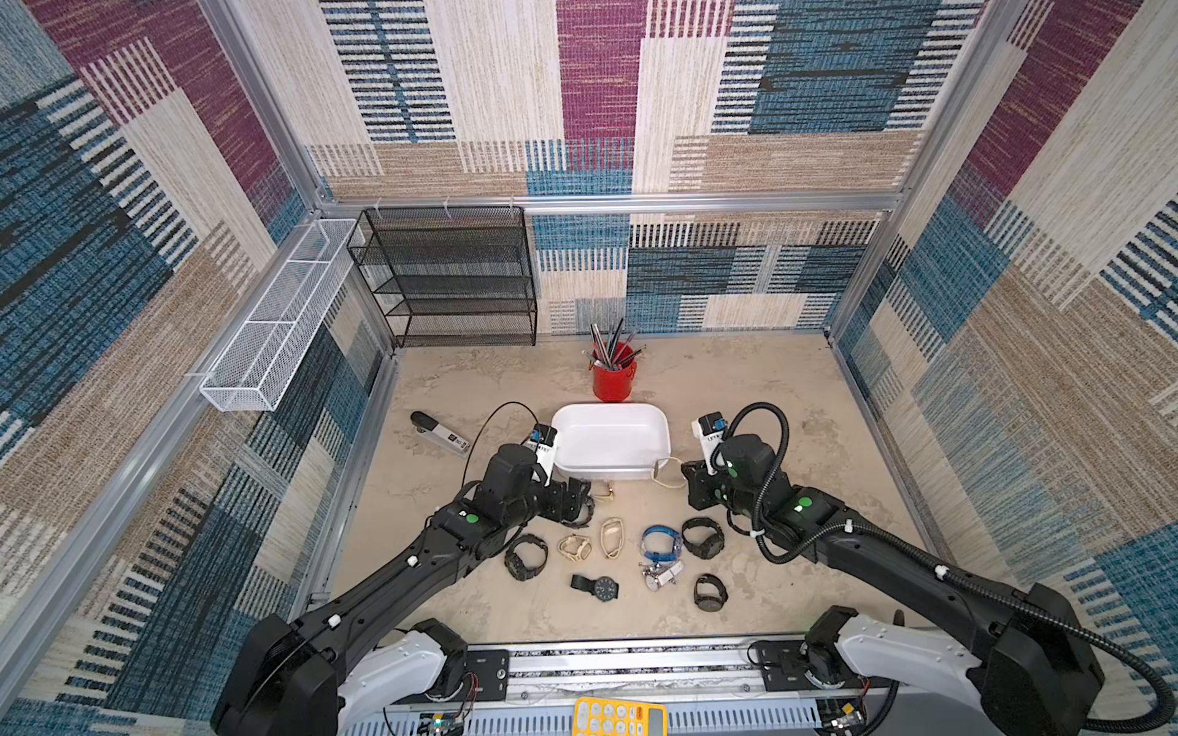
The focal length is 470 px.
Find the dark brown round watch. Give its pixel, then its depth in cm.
(706, 603), 79.9 cm
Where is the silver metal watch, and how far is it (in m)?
(656, 576), 0.821 m
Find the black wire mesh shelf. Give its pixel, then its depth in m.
(437, 276), 1.123 m
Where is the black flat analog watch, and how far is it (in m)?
(604, 588), 0.832 m
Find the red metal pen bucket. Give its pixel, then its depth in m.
(613, 383), 1.108 m
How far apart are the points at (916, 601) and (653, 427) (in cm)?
59.0
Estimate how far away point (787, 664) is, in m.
0.752
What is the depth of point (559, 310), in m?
1.205
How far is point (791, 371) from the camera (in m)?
1.160
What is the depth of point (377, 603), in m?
0.474
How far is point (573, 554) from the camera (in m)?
0.854
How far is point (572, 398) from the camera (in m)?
1.121
